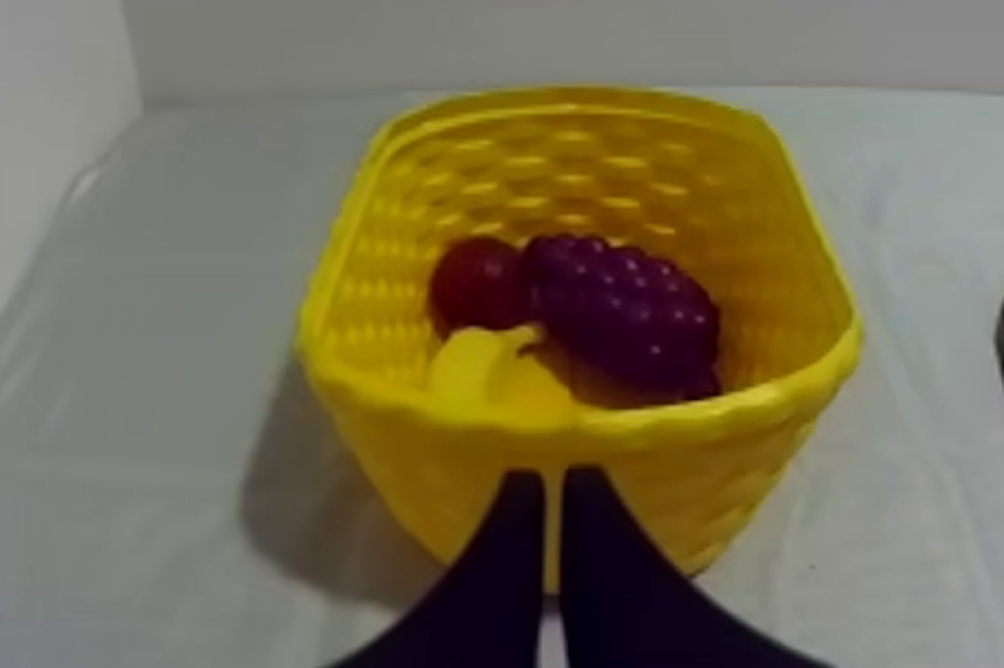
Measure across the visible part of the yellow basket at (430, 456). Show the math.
True size ≈ 18.5 cm
Edges: (298, 317), (861, 338)
Apparent size = √((861 - 298)² + (338 - 317)²) = 563 px
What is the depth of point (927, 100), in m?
0.632
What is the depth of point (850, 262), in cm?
46.6
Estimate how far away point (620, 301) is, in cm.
36.8
